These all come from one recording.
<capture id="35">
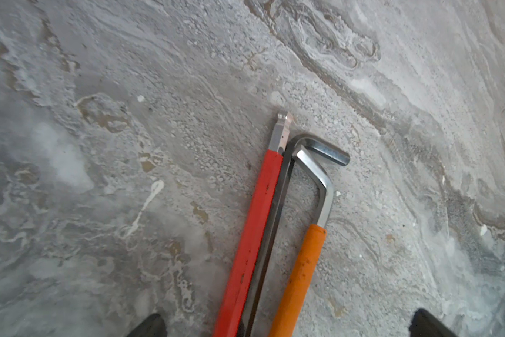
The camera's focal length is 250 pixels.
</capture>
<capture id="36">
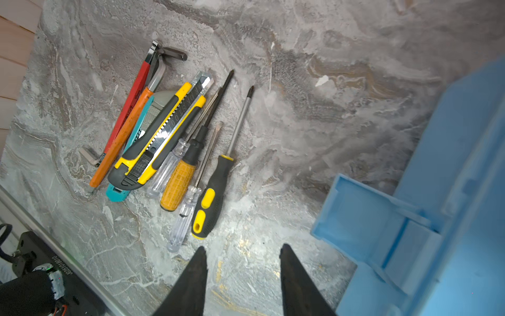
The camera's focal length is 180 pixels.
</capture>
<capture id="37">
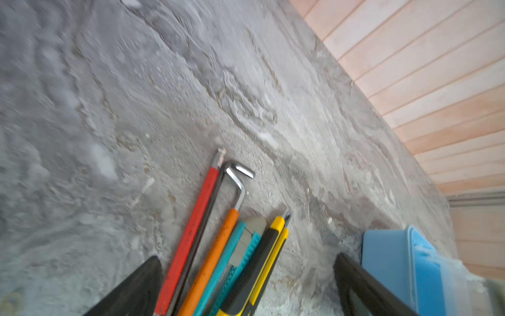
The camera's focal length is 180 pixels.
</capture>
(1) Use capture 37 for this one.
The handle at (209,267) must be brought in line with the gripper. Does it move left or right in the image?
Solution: right
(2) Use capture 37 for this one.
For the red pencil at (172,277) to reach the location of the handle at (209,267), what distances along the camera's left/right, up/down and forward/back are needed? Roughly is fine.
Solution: 29 millimetres to the right; 1 millimetre up; 14 millimetres forward
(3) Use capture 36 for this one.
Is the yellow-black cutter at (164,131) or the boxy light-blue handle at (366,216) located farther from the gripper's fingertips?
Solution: the yellow-black cutter
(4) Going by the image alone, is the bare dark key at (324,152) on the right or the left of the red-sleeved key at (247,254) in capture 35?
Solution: right
